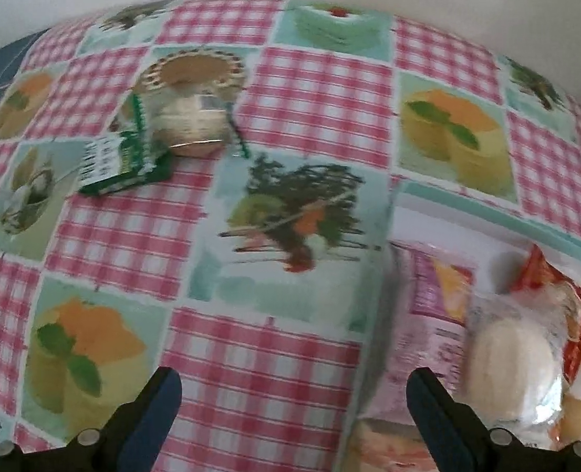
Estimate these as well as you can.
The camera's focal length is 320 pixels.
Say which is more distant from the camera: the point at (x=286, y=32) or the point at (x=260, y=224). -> The point at (x=286, y=32).
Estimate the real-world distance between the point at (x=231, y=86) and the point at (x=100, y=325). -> 21.7 cm.
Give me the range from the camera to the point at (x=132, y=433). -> 6.5 cm.
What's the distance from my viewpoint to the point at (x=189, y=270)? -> 19.9 cm.
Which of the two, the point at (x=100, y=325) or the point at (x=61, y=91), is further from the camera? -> The point at (x=61, y=91).
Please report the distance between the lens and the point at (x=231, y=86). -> 26.0 cm.
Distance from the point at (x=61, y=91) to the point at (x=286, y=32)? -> 25.5 cm.
